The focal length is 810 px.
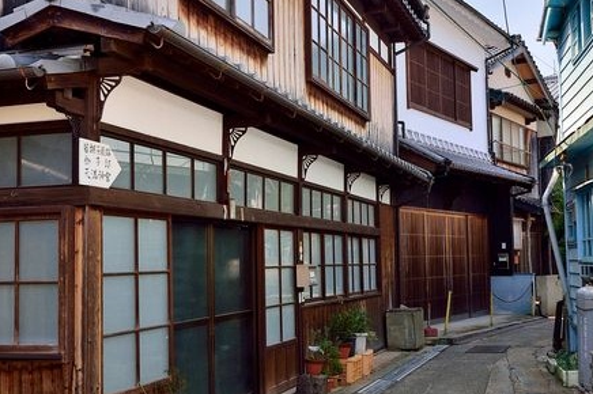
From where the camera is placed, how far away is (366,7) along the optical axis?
16.0 metres

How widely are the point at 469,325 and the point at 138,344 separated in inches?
593

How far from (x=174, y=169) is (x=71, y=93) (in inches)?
72.2

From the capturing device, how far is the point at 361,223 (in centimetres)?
1574

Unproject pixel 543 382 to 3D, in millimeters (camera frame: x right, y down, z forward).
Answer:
(3711, 2798, 12088)

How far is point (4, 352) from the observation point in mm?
6938

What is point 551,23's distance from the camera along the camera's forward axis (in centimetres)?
1383

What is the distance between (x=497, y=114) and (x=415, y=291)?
34.1 ft

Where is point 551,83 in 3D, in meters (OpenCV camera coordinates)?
(12.08, -5.37, 37.42)

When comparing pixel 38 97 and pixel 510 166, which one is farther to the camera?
pixel 510 166

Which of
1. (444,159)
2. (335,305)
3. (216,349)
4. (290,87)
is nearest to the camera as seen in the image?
(216,349)

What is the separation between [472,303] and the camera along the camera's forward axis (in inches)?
933

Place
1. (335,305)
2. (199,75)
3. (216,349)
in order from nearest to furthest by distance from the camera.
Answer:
(199,75) → (216,349) → (335,305)

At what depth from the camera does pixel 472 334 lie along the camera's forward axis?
765 inches

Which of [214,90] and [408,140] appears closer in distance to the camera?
[214,90]

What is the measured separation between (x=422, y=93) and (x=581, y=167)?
9.69 meters

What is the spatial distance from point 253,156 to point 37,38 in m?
3.97

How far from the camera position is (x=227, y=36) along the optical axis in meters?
9.22

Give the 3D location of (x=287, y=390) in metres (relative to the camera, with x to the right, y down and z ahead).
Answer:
(-0.11, 2.64, 11.31)

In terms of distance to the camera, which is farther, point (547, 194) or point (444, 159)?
point (444, 159)

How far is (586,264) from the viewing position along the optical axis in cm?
1200

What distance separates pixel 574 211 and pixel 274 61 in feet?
20.1

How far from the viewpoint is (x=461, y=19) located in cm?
2468
